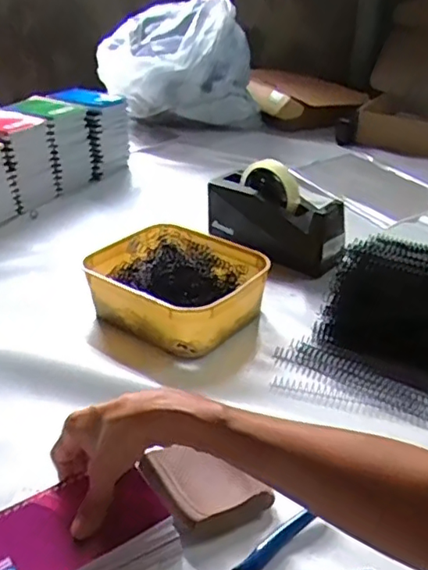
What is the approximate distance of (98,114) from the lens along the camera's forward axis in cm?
106.2

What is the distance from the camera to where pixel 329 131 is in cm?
135.1

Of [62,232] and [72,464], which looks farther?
[62,232]

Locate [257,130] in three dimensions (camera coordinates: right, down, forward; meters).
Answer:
(0.107, -0.379, 1.406)

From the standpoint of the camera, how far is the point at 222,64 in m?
1.29

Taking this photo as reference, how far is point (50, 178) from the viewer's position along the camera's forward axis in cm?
100.9

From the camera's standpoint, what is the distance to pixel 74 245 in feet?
3.17

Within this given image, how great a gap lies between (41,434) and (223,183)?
470 mm

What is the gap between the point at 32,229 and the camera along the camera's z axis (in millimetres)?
960

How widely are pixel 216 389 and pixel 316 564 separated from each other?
198 millimetres

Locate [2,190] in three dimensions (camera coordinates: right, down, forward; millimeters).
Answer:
(-342, -154, 929)

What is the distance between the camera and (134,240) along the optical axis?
0.75m

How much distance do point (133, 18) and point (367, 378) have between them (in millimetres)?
1211

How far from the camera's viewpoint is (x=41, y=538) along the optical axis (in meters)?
0.41

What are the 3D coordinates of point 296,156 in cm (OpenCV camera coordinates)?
(20.2, -31.5, 140.1)

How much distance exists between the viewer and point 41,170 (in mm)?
994

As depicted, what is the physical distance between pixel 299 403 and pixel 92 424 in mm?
227

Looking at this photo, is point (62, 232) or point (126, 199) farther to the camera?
point (126, 199)

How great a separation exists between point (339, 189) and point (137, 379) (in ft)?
2.10

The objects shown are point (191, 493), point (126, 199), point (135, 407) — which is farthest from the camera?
point (126, 199)

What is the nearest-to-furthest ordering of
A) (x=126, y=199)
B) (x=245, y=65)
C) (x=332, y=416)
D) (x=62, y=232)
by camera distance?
(x=332, y=416), (x=62, y=232), (x=126, y=199), (x=245, y=65)

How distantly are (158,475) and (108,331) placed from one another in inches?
9.77

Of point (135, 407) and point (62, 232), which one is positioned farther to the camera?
point (62, 232)
